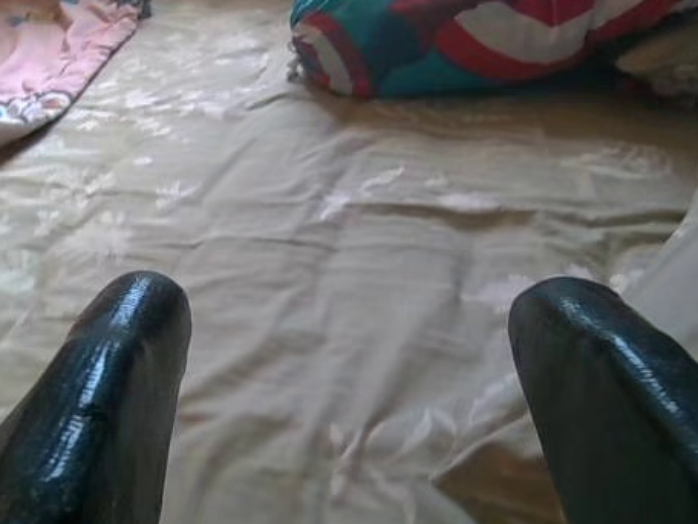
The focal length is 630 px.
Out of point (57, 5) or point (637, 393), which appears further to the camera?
point (57, 5)

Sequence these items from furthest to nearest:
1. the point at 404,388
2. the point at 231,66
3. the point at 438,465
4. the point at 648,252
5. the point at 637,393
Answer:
the point at 231,66 > the point at 648,252 > the point at 404,388 > the point at 438,465 > the point at 637,393

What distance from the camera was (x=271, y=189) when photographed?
74.3 centimetres

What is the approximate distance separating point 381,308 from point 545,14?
51.5 centimetres

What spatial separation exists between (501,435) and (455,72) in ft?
2.054

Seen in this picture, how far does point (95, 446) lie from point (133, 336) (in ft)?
0.068

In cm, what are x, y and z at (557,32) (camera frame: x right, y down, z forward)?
(28.6, -31.4, 85.5)

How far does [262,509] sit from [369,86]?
2.141 ft

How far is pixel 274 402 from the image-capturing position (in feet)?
1.605

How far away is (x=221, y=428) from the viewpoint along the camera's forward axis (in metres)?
0.465

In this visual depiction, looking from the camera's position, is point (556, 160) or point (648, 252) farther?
point (556, 160)

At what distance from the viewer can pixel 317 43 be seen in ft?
2.896

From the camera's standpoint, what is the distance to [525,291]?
105 mm

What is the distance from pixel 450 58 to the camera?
0.871 meters

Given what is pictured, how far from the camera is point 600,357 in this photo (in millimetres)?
78

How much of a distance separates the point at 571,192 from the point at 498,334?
0.271m

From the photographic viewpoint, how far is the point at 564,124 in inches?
34.68

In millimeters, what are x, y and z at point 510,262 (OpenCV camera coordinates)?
(170, 1, 656)

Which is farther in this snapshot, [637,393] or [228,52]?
[228,52]

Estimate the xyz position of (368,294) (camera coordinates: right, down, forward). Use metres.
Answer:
(0.018, 0.033, 0.607)

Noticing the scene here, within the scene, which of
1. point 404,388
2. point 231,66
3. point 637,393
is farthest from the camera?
point 231,66

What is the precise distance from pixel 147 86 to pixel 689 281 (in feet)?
2.606

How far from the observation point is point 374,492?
0.435 meters
